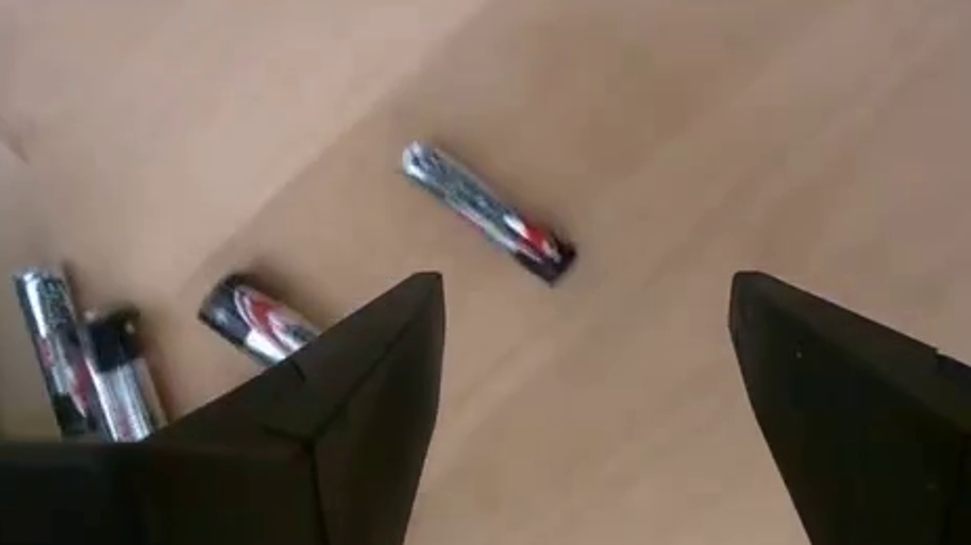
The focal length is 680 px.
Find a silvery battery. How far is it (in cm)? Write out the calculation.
Position in the image: (242, 315)
Endpoints: (241, 349), (273, 300)
Size in the image = sqrt((273 - 241)^2 + (349 - 300)^2) = 59 px
Real size ≈ 1.3 cm
Depth = focal length * real size / size in the image = 680 * 1.3 / 59 = 15.0 cm
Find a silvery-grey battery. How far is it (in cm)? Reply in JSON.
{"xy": [122, 378], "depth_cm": 15.6}
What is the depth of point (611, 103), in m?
0.139
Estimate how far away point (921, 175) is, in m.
0.136
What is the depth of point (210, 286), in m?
0.157
